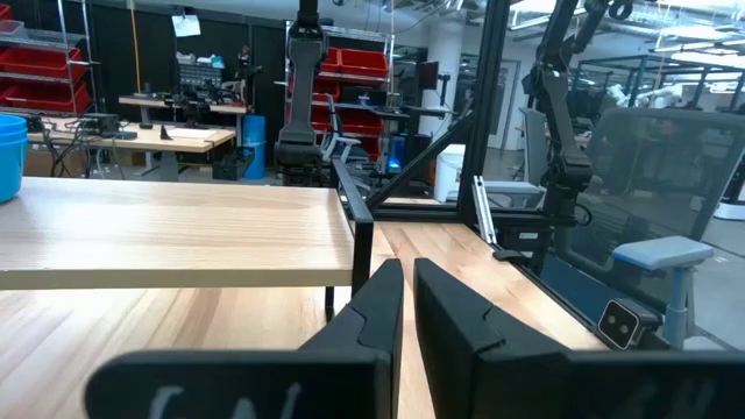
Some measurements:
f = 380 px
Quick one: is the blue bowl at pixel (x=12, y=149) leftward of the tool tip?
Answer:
yes
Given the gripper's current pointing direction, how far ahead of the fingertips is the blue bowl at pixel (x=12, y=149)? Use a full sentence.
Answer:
The forward distance from the fingertips along the gripper's axis to the blue bowl at pixel (x=12, y=149) is 7.0 inches.
